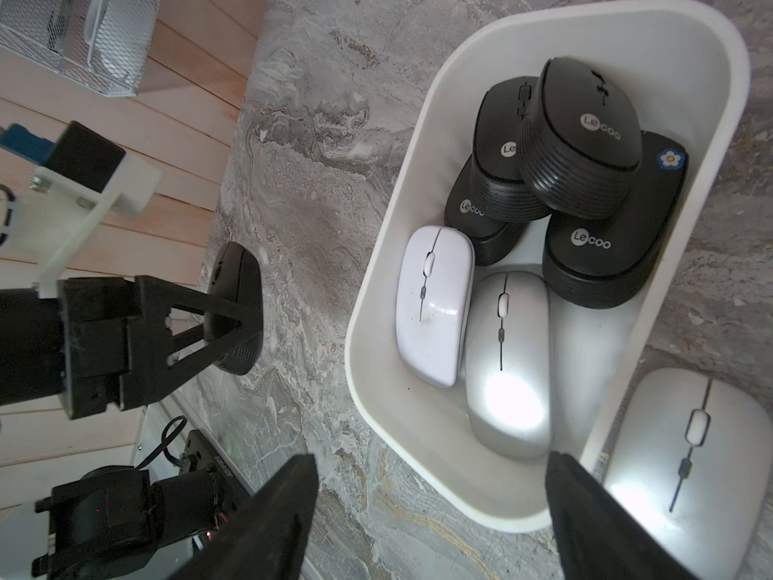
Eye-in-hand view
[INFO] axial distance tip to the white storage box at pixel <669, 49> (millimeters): 122
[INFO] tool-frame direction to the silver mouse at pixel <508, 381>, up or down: down
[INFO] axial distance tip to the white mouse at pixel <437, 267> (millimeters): 139
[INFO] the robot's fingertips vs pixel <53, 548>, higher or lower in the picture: higher
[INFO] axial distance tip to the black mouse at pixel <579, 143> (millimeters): 95
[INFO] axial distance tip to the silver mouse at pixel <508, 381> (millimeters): 95
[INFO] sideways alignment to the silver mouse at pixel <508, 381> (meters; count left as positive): -0.046
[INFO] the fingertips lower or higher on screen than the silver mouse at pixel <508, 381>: lower
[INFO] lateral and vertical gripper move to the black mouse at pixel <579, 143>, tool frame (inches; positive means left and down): -2.5, -3.0
